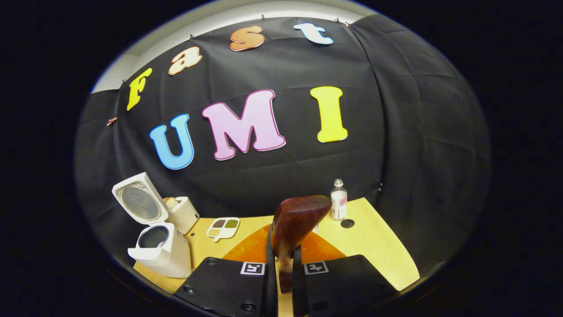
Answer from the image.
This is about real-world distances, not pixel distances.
The distance from the spot at <175, 165> to the spot at <195, 92> is 45.7 cm.
Measured from the camera, the spot at <175, 165> is 62.4 cm away.
The estimated distance from the spot at <276, 229> to the spot at <362, 134> is 74.6 cm.
When the spot at <362, 134> and the spot at <274, 62> are compared by distance to the camera, the closer is the spot at <274, 62>.
The spot at <195, 92> lies at roughly 54.3 cm from the camera.
